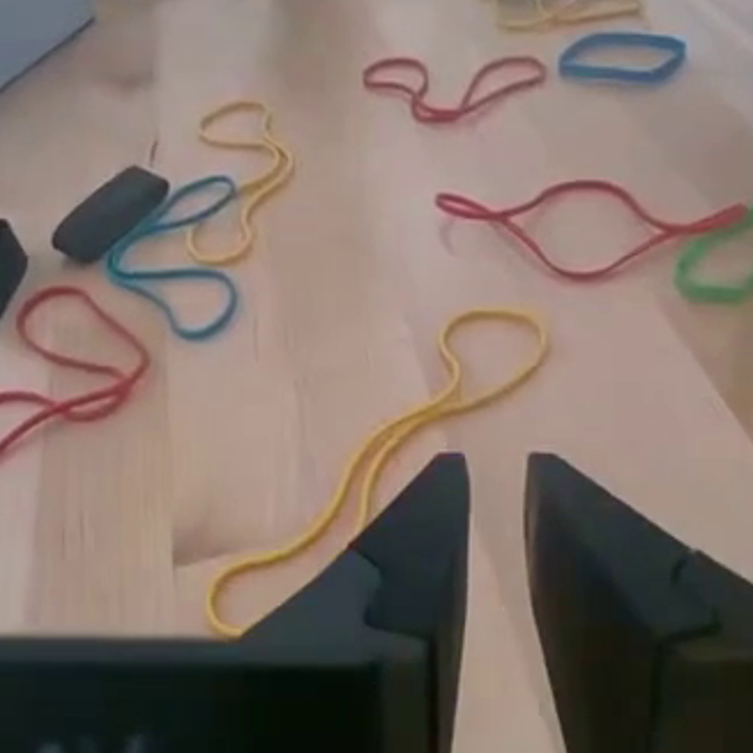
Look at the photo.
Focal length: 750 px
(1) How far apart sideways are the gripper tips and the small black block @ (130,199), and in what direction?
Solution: 14.9cm left or so.
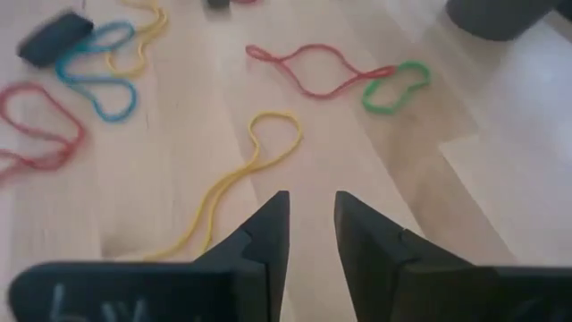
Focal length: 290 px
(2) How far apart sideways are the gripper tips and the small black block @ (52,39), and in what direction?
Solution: 19.5cm left or so.
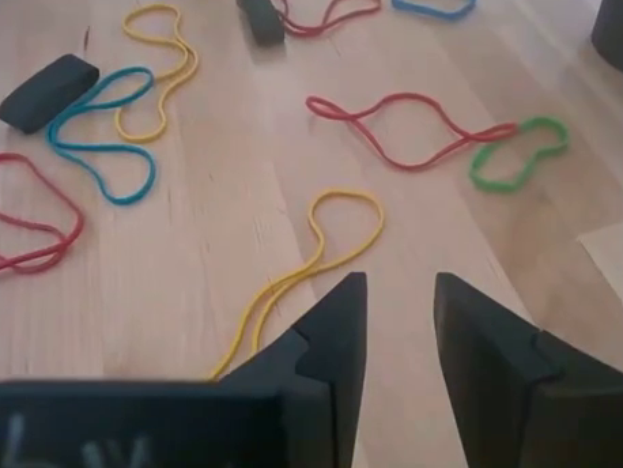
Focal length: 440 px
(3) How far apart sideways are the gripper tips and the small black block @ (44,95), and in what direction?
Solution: 19.4cm left or so.
